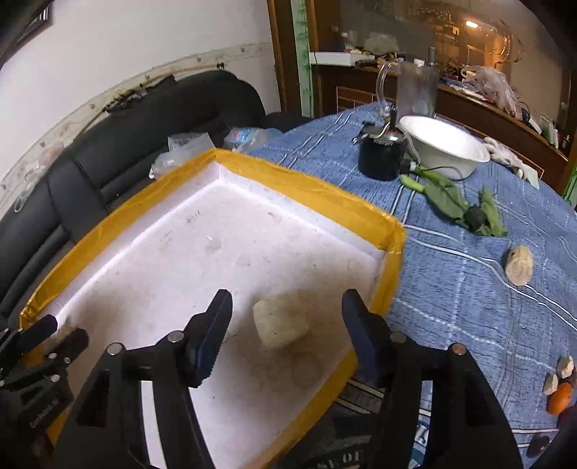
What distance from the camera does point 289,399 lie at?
0.330 ft

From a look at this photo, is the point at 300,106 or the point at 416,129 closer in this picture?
the point at 416,129

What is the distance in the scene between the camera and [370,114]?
0.36 metres

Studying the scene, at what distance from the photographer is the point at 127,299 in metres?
0.14

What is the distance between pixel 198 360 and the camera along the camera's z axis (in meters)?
0.07

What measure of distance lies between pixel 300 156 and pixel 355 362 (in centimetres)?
24.7

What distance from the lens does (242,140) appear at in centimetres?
68.2

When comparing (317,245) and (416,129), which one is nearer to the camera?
(317,245)

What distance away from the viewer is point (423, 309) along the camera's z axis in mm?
129

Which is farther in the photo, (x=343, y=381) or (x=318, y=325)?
(x=318, y=325)

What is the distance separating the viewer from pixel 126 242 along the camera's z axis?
6.97 inches

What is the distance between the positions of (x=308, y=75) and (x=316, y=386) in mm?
1251

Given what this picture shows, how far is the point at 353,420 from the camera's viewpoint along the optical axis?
0.09m

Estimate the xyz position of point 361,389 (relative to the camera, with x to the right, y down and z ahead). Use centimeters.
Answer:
(4.4, 8.7, 10.1)

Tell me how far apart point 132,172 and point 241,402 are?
791 mm

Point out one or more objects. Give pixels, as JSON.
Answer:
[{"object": "pale oval fruit", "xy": [519, 265]}]

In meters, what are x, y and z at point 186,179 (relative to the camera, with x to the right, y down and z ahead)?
(-0.102, -0.061, 0.208)

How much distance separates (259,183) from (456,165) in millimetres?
227
